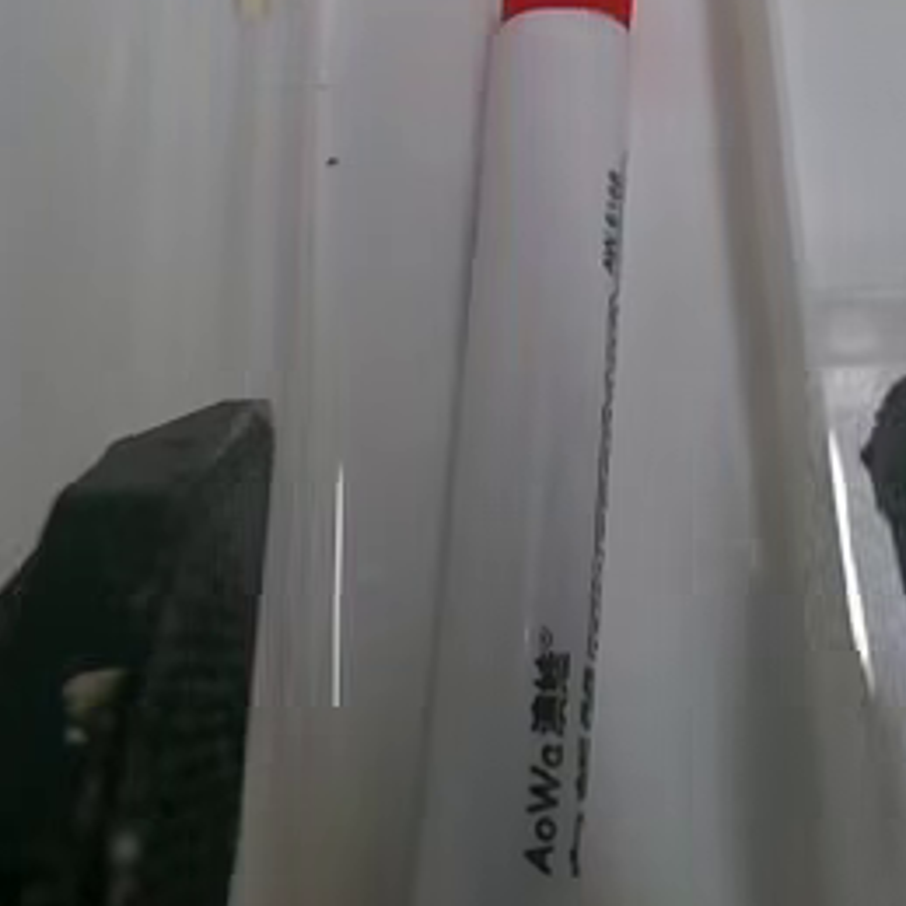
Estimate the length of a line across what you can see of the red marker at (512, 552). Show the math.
Actual size ~ 1.5 cm
Edge pixels: (445, 546), (601, 560)
Size in the image = sqrt((601 - 445)**2 + (560 - 546)**2) = 157 px
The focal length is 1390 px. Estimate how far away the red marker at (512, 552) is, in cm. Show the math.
Distance from the camera = focal length * actual size / size in the image = 1390 * 1.5 / 157 = 13.3 cm
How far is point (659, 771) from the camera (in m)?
0.127
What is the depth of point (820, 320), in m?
0.138
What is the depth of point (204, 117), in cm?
14.9
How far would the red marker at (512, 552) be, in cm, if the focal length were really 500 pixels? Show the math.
Distance from the camera = focal length * actual size / size in the image = 500 * 1.5 / 157 = 4.8 cm
